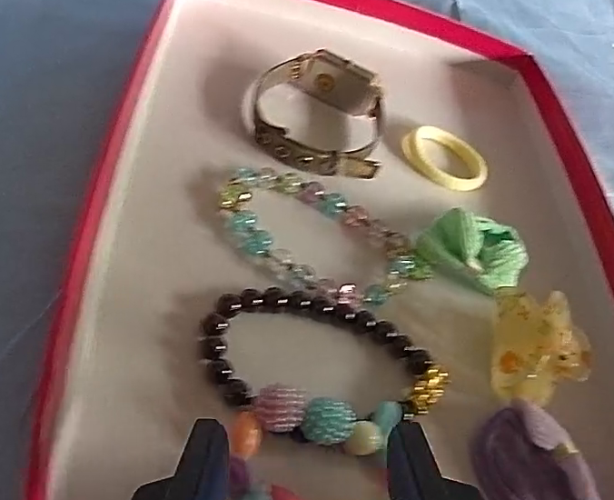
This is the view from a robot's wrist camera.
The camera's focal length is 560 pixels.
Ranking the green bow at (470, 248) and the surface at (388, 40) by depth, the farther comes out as the surface at (388, 40).
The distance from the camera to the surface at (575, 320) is 215 millimetres.
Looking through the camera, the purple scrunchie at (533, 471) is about 156 millimetres away.
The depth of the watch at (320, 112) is 246 millimetres.
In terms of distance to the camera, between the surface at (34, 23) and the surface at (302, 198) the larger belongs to the surface at (34, 23).
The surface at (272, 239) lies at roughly 194 millimetres from the camera.
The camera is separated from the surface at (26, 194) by 191 millimetres.
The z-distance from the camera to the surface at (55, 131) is 214 millimetres.
